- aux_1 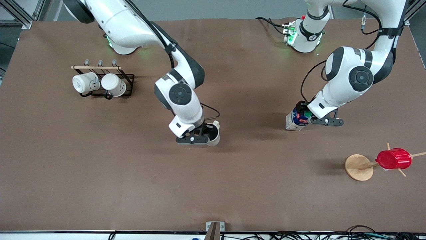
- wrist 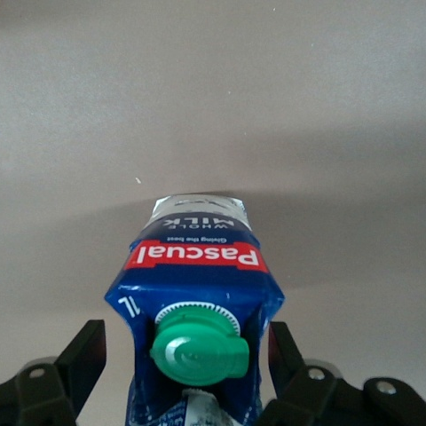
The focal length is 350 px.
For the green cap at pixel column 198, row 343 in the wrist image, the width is 3 cm.
